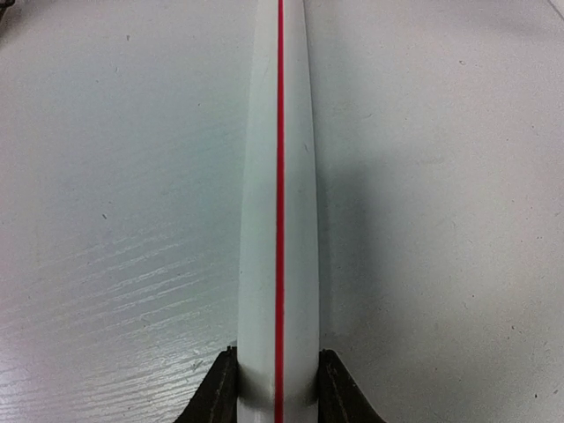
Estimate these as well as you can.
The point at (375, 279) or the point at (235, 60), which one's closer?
the point at (375, 279)
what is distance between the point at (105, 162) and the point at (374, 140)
about 11.3 centimetres
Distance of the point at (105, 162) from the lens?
about 11.3 centimetres
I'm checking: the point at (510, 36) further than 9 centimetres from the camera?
yes
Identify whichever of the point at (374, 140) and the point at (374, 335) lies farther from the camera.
the point at (374, 140)
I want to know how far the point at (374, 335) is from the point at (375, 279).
about 2.0 centimetres
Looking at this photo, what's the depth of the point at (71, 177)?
about 11.1 centimetres
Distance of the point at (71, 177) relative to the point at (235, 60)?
about 9.2 centimetres
